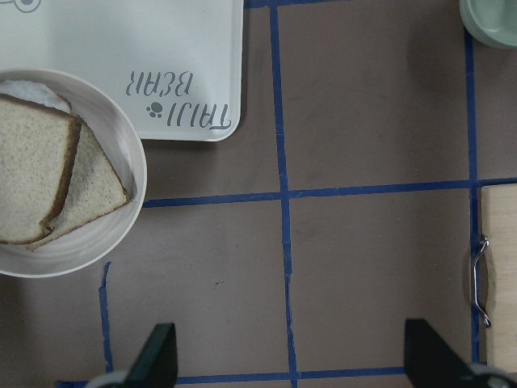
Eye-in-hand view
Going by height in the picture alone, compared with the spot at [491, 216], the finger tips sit lower.
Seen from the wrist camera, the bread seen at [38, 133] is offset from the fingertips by 21 cm to the left.
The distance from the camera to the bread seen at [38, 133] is 33 cm.
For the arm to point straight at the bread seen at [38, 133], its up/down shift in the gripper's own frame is 9 cm up.
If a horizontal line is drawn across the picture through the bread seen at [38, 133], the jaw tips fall below it.
